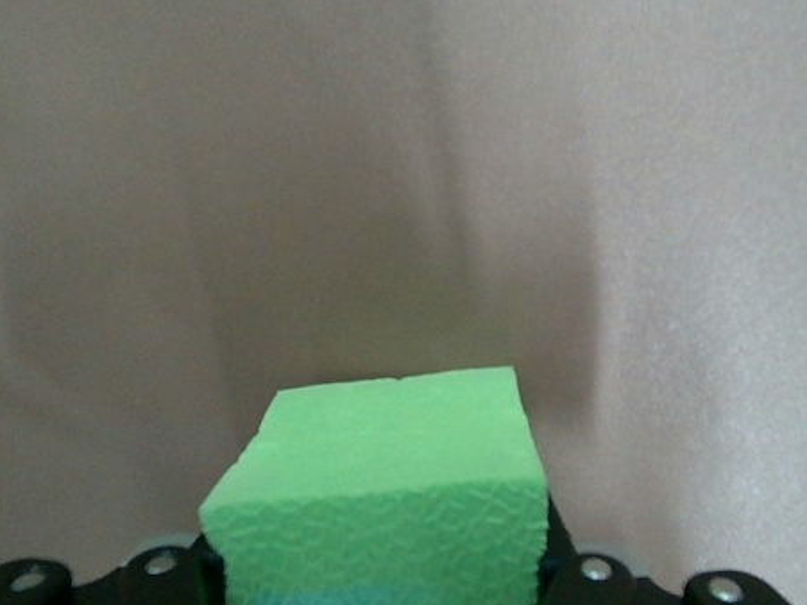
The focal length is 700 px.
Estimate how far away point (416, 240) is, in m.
0.16
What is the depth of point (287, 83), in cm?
15.9
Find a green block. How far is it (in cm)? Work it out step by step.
Pixel: (374, 523)
Edge pixels: (203, 527), (544, 527)
Span in pixels = 544 - 203 = 341 px
Physical span ≈ 5.6 cm
Depth = focal length × physical span / span in pixels = 700 × 5.6 / 341 = 11.5 cm
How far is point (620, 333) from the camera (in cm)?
16.4
